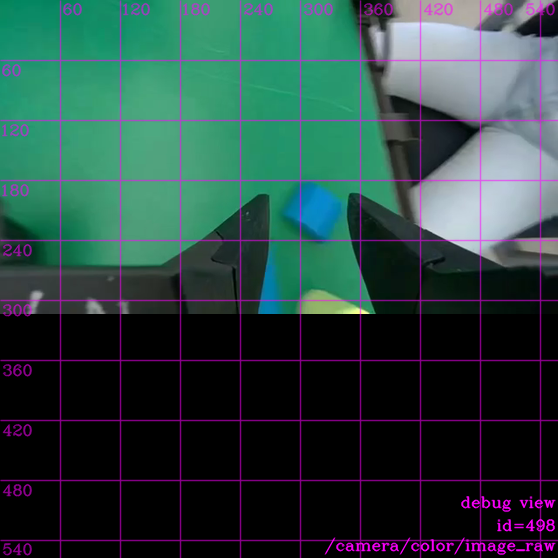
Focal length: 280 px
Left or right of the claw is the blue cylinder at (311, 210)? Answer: right
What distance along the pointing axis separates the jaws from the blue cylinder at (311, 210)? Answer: 3 in
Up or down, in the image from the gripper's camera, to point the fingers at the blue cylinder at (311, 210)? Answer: down
